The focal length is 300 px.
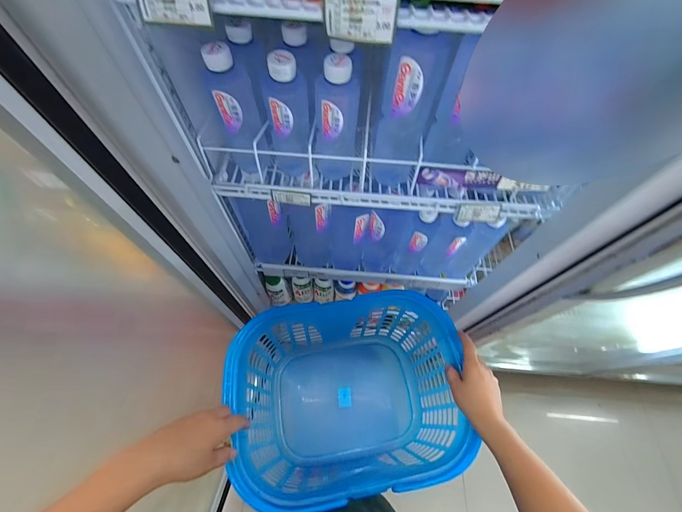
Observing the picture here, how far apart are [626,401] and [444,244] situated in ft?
4.300

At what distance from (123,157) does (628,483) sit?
1.971 meters

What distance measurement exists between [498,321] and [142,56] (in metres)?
0.747

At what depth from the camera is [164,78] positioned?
1.122 feet

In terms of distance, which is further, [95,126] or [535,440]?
[535,440]

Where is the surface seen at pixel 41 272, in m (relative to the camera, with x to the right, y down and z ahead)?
(-0.666, 0.037, 0.662)

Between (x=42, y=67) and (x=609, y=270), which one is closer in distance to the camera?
(x=42, y=67)

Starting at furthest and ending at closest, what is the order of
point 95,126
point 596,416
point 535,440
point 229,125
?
point 535,440, point 596,416, point 229,125, point 95,126

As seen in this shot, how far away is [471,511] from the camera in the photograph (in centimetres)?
103.4

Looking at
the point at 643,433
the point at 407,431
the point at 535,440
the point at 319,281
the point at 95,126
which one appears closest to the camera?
the point at 95,126

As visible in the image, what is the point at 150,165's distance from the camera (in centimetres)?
35.2

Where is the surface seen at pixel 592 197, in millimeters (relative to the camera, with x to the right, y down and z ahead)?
(343, -79, 406)

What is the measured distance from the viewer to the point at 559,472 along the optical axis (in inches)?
56.92

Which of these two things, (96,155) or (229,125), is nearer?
(96,155)

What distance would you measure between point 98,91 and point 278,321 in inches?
16.73

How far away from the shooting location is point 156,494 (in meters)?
0.563

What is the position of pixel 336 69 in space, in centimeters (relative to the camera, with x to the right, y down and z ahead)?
(-0.5, -21.3, 34.0)

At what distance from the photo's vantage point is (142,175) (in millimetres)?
357

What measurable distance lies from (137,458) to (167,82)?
41.1cm

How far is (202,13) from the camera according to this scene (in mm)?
252

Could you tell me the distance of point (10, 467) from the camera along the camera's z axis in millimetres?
533

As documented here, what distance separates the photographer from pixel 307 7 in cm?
25.9

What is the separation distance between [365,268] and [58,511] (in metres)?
0.598
